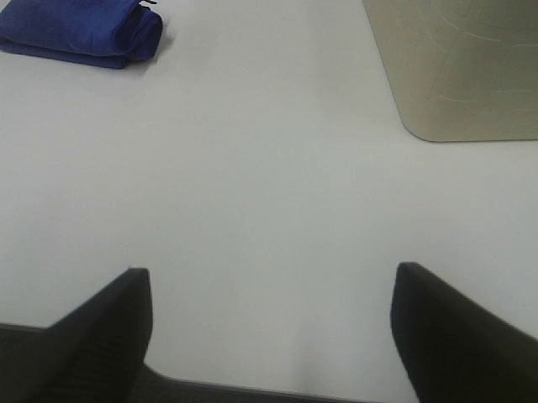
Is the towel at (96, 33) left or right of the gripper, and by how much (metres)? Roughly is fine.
I need to move sideways to line up with the towel at (96, 33), and the move is 0.18 metres left.
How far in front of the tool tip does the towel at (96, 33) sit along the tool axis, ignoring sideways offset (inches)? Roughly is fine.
The fingertips would draw even with the towel at (96, 33) after a forward move of 16 inches.
